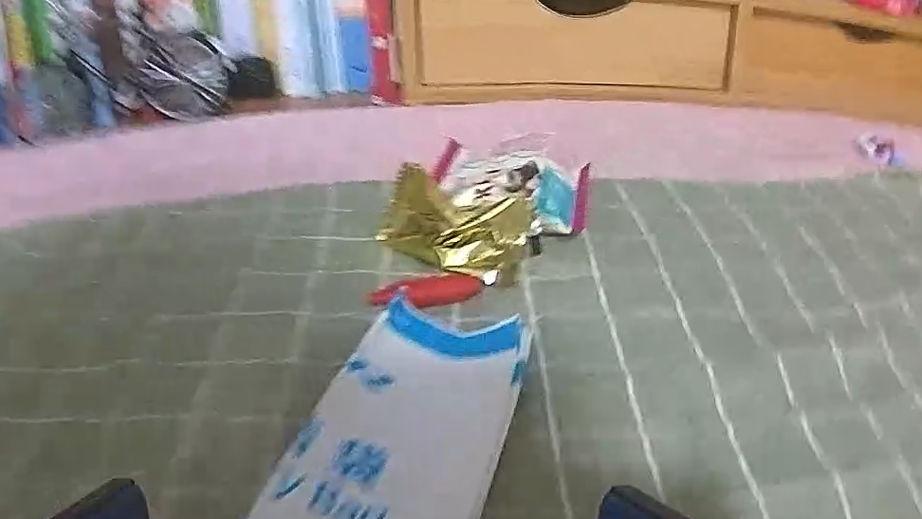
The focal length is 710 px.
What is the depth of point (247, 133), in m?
0.45
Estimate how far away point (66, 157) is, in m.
0.45
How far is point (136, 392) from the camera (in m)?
0.24
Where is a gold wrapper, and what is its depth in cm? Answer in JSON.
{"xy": [475, 239], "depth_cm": 28.9}
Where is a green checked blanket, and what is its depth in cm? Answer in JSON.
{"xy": [828, 363], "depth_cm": 22.9}
